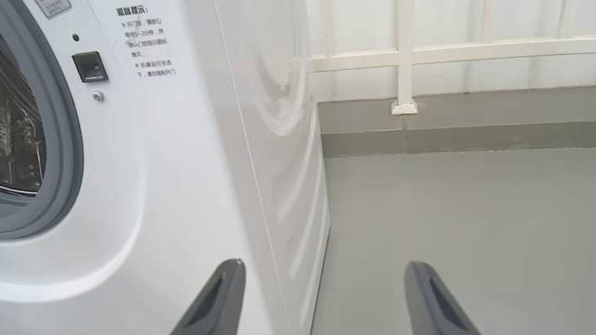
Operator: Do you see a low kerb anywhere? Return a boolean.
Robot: True
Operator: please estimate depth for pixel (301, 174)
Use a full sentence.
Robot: Pixel (301, 174) appears at a camera distance of 56.7cm.
